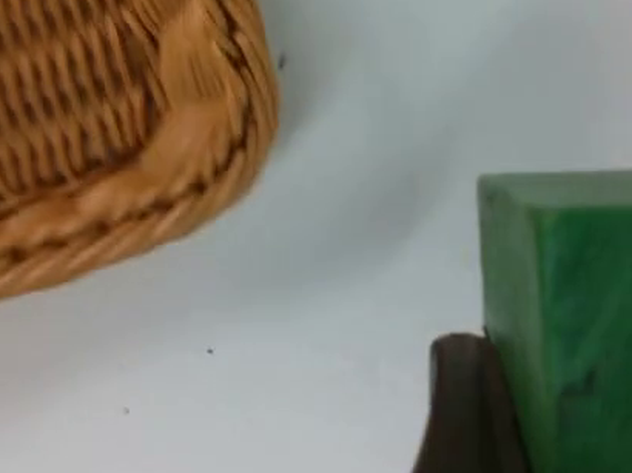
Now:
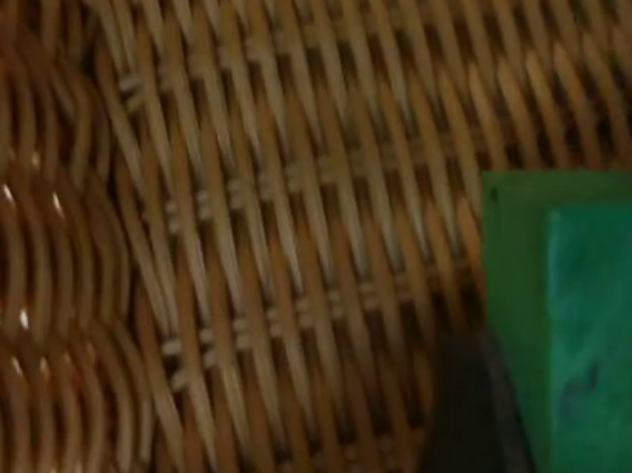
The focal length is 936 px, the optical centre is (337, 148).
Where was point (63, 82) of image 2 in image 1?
out of view
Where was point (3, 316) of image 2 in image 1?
out of view
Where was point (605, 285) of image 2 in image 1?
moved
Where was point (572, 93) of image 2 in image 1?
out of view
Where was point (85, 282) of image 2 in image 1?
out of view
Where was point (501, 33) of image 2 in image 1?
out of view
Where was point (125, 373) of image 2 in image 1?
out of view
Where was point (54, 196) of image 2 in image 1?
out of view
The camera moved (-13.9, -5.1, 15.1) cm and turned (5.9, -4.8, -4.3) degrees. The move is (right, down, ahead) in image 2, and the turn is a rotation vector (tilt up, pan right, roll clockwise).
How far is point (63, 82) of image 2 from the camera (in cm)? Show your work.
Match in image 1: out of view, so can't triangulate
Depth ≈ 16.1 cm
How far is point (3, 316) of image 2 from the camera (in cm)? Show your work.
Match in image 1: out of view, so can't triangulate
Depth ≈ 12.8 cm
